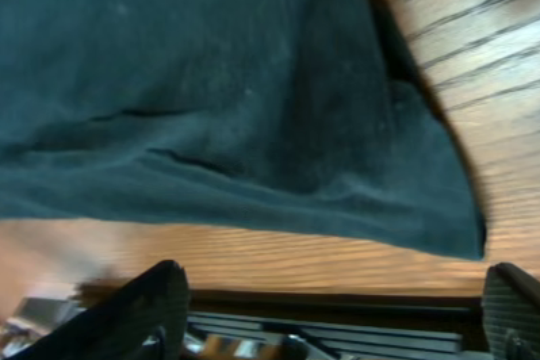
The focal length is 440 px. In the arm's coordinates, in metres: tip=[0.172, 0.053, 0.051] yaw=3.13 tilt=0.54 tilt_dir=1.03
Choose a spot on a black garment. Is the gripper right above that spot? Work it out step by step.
Black garment: pixel (159, 73)
Spot straight below the gripper: (393, 91)
Gap right in the picture ~ -0.083 m
Gap up in the picture ~ -0.015 m (as if seen from straight overhead; perspective puts the point's pixel above the landing spot)
Picture right, in the arm's axes = (cos(yaw), sin(yaw)) = (cos(3.13), sin(3.13)) = (-1.000, 0.012)
Picture up, in the arm's axes = (-sin(yaw), cos(yaw)) = (-0.012, -1.000)
Move = gap right * picture right + gap up * picture up = -0.083 * (-1.000, 0.012) + (-0.015) * (-0.012, -1.000) = (0.083, 0.014) m
Goal = tip + move = (0.172, 0.053) + (0.083, 0.014) = (0.255, 0.067) m
Distance to move = sqrt(0.083**2 + 0.014**2) = 0.084 m
Lined up (within 0.02 m)? 0.084 >= 0.02, so no
